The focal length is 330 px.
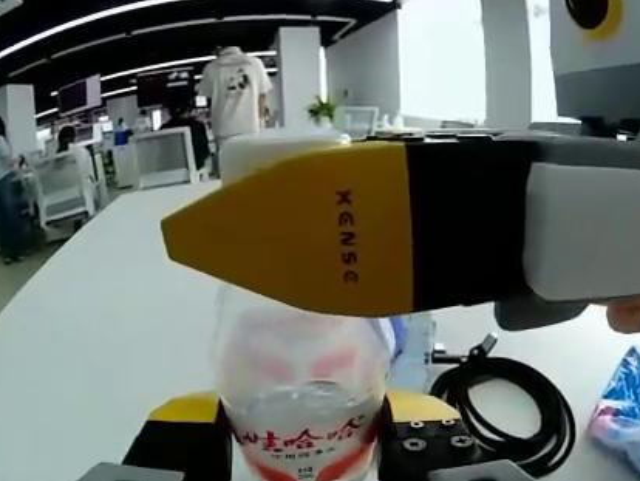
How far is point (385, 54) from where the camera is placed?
14.018 feet

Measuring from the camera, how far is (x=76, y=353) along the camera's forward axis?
23.5cm

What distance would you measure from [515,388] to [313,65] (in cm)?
574.7

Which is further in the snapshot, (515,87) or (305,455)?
(515,87)

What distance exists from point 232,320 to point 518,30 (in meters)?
3.251

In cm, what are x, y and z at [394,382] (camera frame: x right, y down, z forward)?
(5.4, 9.9, 21.2)

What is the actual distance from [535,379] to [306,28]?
19.468 feet

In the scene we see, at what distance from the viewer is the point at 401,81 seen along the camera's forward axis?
412.8 centimetres

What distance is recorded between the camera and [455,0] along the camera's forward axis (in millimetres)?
2726

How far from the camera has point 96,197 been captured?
2299mm

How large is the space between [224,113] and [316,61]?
11.229ft

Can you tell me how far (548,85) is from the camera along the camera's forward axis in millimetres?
2016

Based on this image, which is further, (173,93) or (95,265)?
(173,93)

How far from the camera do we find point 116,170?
425.2 cm

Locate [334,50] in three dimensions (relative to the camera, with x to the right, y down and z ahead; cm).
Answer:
(35.7, -378.8, 575.9)

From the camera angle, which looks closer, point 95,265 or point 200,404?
point 200,404

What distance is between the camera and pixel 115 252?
17.97 inches

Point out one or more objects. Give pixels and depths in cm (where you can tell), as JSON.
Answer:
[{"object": "desk", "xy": [74, 384], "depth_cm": 19.8}, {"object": "bottle", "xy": [302, 407], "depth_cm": 8.1}, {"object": "black cable coil", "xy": [510, 407]}, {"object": "blue-white packet", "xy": [639, 404]}]
